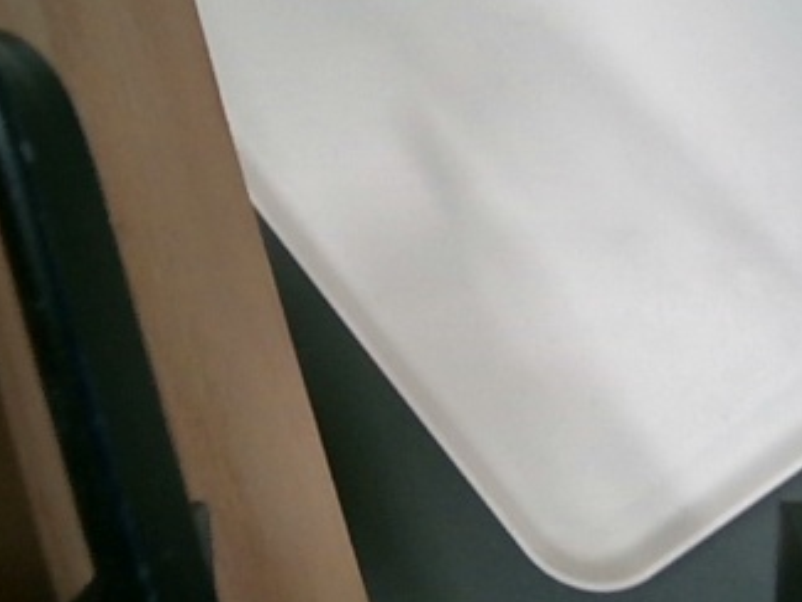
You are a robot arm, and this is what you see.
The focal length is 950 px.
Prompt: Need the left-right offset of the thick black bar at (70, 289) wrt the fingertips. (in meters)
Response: 0.044 m to the left

